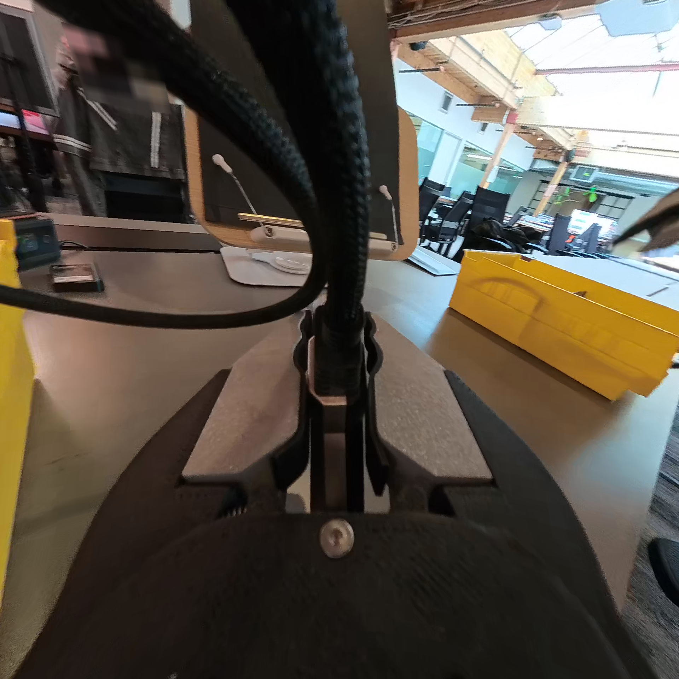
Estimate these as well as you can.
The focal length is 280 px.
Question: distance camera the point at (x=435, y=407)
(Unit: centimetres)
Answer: 8.1

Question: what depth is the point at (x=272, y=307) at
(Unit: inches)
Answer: 4.7

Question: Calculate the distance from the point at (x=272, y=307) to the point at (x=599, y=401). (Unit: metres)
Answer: 0.436

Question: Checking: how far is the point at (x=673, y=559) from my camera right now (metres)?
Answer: 0.267

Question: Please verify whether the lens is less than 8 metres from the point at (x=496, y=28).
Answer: Yes

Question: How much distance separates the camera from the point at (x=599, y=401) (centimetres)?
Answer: 35.7

